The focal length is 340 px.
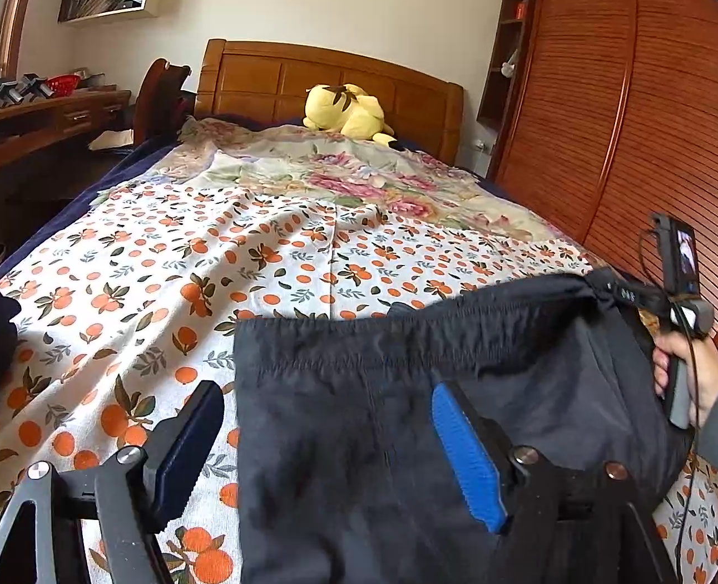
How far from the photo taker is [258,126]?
55.47 inches

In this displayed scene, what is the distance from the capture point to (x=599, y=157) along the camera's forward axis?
0.98 meters

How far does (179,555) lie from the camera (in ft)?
0.45

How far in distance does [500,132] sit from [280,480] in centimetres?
181.2

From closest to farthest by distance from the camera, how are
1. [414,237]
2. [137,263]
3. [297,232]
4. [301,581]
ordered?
[301,581] < [137,263] < [297,232] < [414,237]

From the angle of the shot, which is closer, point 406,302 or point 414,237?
point 406,302

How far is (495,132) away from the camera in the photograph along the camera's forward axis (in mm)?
1918

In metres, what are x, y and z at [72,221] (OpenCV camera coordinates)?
(-0.519, -0.136, 0.454)

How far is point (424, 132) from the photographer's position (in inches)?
68.69

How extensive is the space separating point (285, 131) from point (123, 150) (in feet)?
2.24

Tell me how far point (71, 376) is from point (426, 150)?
1.91m

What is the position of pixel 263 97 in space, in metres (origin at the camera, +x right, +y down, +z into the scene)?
(-0.454, -0.978, 1.472)

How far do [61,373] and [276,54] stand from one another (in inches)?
69.29

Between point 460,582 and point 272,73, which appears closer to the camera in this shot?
point 460,582

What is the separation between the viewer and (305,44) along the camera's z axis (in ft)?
4.81

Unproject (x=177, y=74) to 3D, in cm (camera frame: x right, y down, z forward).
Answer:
(-66.8, -84.2, 98.1)

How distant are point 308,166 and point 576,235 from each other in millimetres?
1026

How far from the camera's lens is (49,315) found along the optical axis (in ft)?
0.87

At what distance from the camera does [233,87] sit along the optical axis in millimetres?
1414

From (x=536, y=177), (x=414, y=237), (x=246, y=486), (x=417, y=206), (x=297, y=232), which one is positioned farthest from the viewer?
(x=536, y=177)

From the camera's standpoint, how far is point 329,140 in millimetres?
1357

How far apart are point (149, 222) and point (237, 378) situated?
1.292ft
